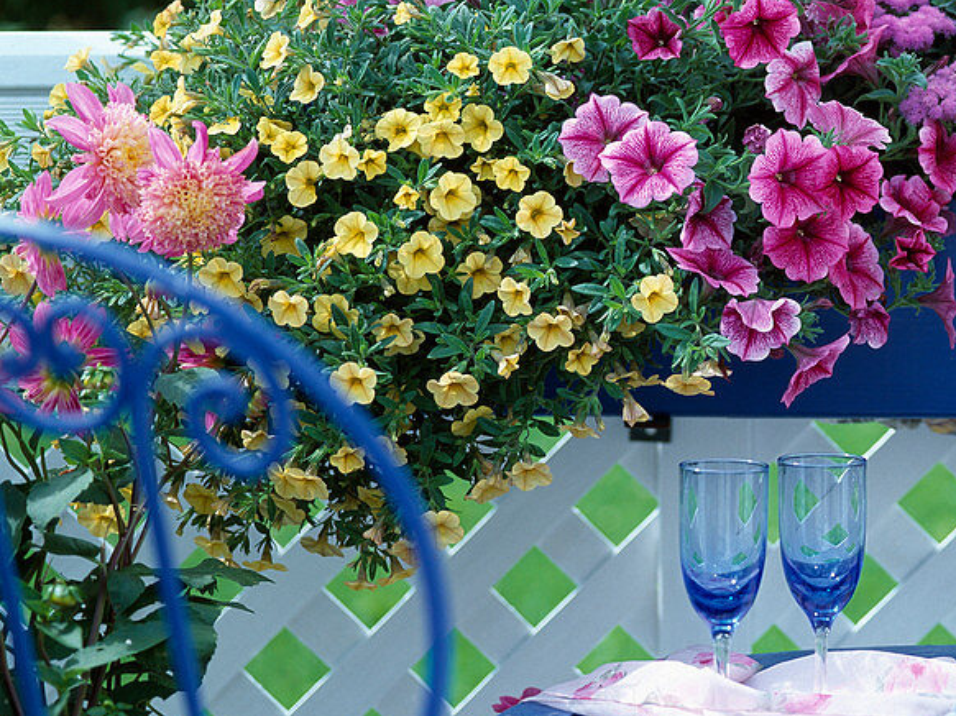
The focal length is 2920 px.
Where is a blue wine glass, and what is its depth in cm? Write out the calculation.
Pixel: (820, 537)
Edge pixels: (820, 688), (823, 455)
Span in the image = sqrt((823 - 820)**2 + (688 - 455)**2) = 233 px
True span ~ 16.6 cm
Depth = focal length * true span / span in the image = 2920 * 16.6 / 233 = 208.0 cm
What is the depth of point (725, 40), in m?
2.15
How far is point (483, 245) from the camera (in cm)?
215.9
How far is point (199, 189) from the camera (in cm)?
209.8
